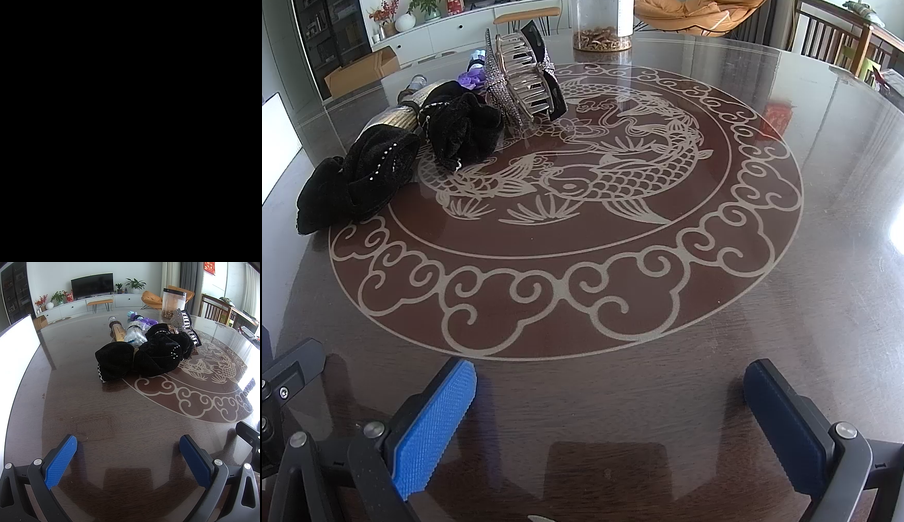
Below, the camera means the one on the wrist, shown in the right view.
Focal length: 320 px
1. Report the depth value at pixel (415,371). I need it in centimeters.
The depth is 11.9 centimeters.
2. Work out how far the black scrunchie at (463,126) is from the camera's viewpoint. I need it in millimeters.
It's 181 millimeters away.
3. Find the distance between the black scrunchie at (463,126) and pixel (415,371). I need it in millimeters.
About 146 millimeters.
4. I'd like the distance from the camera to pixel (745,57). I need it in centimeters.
That's 37.1 centimeters.
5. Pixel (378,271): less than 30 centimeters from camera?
yes
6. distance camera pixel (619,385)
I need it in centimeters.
I'd estimate 11.2 centimeters.
